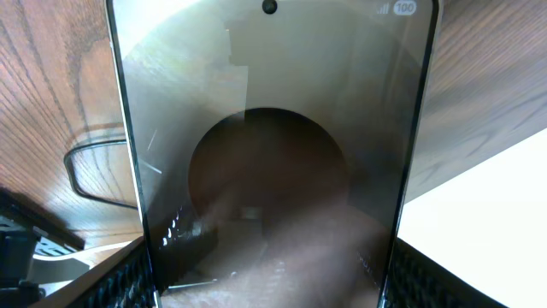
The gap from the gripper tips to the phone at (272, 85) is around 2.2 in.
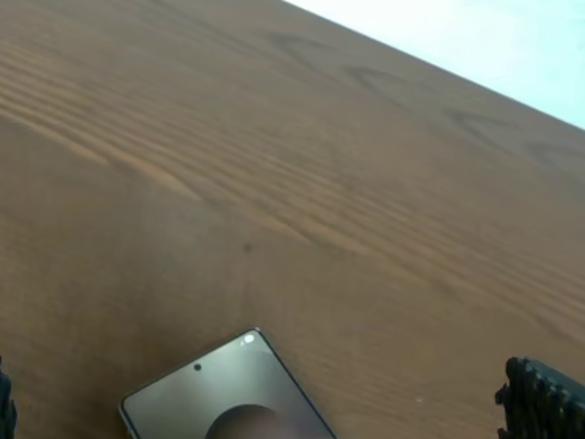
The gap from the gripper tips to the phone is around 5.6 in.
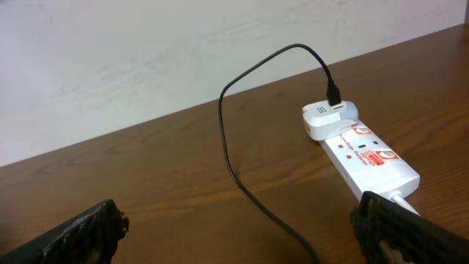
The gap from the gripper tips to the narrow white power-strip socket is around 8.9 in.
